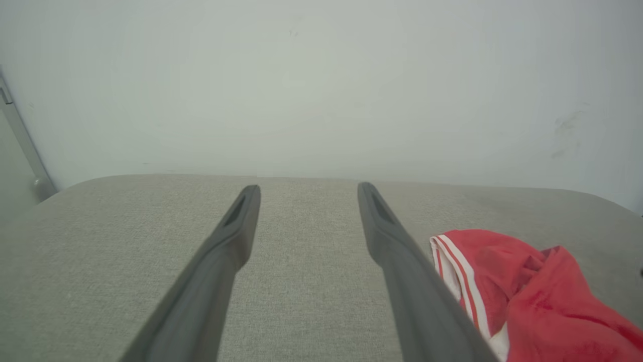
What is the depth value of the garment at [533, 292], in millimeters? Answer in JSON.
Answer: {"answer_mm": 183}
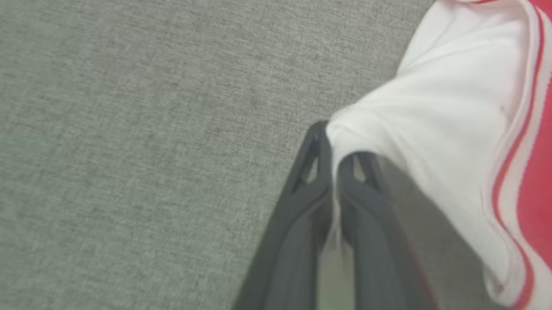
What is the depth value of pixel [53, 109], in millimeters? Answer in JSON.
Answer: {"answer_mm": 159}
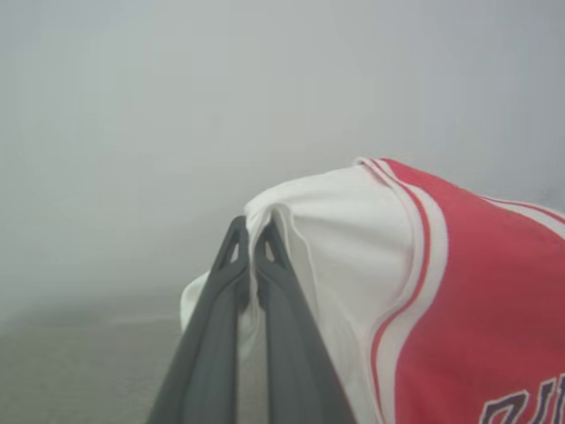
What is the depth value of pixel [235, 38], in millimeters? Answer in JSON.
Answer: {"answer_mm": 378}
